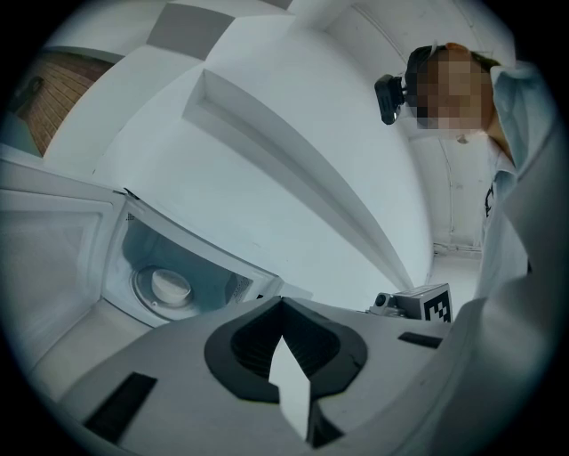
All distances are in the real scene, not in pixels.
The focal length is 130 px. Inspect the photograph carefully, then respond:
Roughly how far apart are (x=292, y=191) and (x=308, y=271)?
0.409m

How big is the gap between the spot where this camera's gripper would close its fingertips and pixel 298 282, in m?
0.595

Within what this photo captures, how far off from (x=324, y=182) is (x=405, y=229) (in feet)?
3.217

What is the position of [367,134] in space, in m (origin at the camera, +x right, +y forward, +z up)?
(0.506, 0.637, 0.569)

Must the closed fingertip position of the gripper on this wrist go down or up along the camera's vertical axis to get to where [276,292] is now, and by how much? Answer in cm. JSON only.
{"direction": "down", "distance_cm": 7.8}

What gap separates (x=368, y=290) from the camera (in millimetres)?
1014

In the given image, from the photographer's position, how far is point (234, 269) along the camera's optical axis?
9.46 inches

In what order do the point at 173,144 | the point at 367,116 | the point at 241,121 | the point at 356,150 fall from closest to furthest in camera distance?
the point at 173,144 < the point at 241,121 < the point at 356,150 < the point at 367,116

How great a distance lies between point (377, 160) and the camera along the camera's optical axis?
67.6 centimetres

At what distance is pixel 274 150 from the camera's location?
54.7 centimetres

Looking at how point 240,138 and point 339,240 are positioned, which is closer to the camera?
point 240,138

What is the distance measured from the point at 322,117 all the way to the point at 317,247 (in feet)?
2.051

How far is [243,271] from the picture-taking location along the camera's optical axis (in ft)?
0.813

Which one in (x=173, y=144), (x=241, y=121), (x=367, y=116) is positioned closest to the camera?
(x=173, y=144)

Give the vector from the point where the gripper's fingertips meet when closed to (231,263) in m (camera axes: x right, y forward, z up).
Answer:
(-0.106, 0.127, -0.013)

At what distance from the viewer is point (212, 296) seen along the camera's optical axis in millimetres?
382

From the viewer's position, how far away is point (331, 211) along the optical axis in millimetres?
718

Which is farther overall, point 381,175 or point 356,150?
point 381,175

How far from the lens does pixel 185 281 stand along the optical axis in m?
0.288

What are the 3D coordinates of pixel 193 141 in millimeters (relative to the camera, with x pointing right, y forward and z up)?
(-345, 400, 330)

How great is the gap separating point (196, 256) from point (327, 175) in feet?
2.065

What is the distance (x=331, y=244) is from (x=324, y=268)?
0.468ft

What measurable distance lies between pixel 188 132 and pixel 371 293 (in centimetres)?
166.9

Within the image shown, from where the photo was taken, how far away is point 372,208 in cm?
65.5

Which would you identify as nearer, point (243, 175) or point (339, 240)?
point (243, 175)

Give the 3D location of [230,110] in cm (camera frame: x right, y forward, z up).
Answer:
(-22.4, 43.5, 49.1)

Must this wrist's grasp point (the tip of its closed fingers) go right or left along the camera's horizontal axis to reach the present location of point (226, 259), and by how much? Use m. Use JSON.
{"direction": "left", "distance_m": 0.114}
